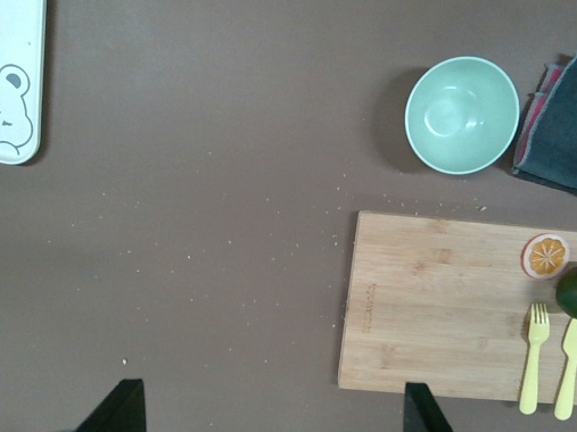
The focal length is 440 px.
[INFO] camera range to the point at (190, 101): 514 mm.
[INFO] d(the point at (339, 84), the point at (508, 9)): 201 mm.
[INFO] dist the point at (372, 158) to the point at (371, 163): 5 mm.
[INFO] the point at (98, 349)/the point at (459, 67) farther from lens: The point at (98, 349).
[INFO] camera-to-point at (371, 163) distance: 519 mm.
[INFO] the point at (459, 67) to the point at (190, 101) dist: 296 mm.
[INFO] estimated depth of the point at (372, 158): 517 mm.
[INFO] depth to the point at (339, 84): 503 mm.
